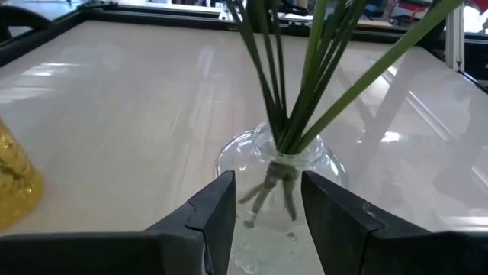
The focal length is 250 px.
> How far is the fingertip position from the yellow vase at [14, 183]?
Estimated at 188 millimetres.
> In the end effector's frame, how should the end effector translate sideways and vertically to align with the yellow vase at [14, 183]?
Move the gripper 176 millimetres left and 34 millimetres down.
